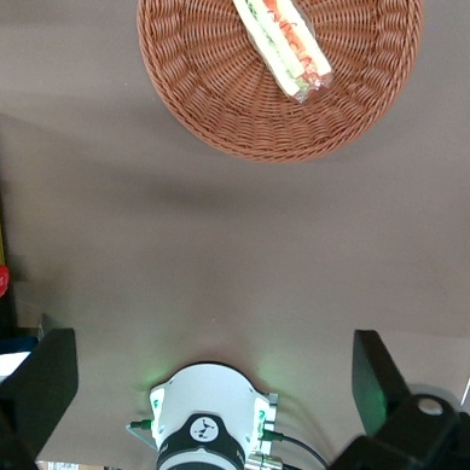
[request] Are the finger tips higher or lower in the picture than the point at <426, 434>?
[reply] higher
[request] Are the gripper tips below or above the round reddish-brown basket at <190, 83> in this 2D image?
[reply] below
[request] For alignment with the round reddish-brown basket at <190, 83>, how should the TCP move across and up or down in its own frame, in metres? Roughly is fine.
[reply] left 0.06 metres, up 0.11 metres
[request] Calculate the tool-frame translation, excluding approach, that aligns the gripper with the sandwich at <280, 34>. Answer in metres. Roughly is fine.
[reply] right 0.04 metres, up 0.15 metres
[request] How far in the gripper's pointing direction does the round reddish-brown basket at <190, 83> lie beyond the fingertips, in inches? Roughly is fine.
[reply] 16 inches
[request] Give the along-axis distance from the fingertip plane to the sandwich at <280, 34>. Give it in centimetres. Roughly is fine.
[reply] 31 centimetres
